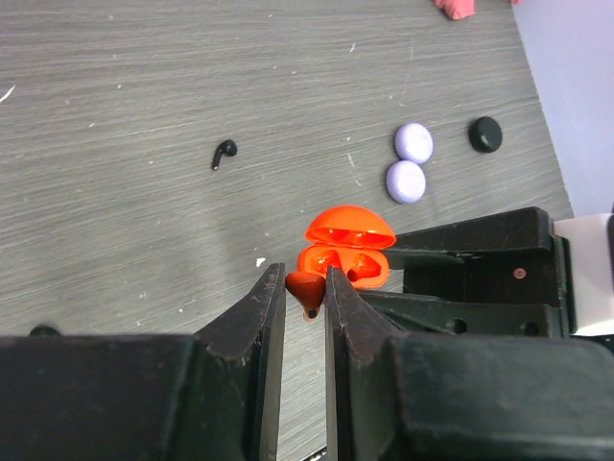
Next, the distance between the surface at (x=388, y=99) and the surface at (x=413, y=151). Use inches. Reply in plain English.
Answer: The 3D distance between the surface at (x=388, y=99) and the surface at (x=413, y=151) comes to 2.9 inches.
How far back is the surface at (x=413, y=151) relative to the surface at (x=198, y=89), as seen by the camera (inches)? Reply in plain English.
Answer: Along the optical axis, the surface at (x=413, y=151) is offset behind the surface at (x=198, y=89) by 3.1 inches.
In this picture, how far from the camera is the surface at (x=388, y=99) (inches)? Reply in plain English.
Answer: The distance from the camera to the surface at (x=388, y=99) is 17.6 inches.
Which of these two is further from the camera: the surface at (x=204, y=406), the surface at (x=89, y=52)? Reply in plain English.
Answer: In this photo, of the surface at (x=204, y=406) and the surface at (x=89, y=52), the more distant one is the surface at (x=89, y=52).
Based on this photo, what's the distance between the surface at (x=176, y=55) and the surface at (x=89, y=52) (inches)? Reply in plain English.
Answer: Straight-line distance, the surface at (x=176, y=55) to the surface at (x=89, y=52): 2.8 inches.
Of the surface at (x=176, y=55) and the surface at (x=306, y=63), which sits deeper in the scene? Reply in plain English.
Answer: Measured from the camera, the farther of the surface at (x=176, y=55) and the surface at (x=306, y=63) is the surface at (x=306, y=63).
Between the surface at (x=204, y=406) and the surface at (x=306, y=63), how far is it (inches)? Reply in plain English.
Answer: distance from the surface at (x=306, y=63) to the surface at (x=204, y=406) is roughly 16.4 inches
